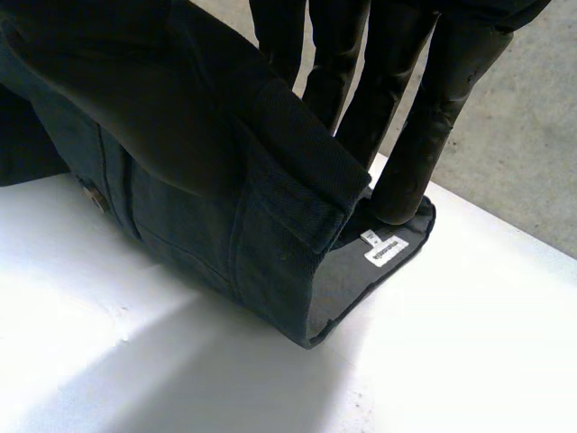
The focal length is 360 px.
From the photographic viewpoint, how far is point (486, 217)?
61.0 centimetres

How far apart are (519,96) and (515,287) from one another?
12.36 inches

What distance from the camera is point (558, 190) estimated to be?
57.9 centimetres

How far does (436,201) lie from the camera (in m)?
0.608

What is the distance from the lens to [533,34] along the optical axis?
0.544 meters

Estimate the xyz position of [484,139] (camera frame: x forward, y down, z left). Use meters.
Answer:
(0.612, -0.129, -0.346)

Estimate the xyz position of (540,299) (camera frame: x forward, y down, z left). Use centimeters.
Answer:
(46.5, 11.3, -33.7)

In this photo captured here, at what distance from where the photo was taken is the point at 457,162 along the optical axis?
642mm

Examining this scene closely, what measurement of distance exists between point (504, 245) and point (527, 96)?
9.65 inches

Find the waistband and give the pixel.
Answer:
(297, 193)

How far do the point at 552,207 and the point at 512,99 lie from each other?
19.1cm

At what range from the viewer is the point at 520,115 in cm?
57.8

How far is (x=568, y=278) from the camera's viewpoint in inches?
20.61

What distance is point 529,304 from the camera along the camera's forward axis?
1.477ft

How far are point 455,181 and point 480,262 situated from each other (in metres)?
0.205
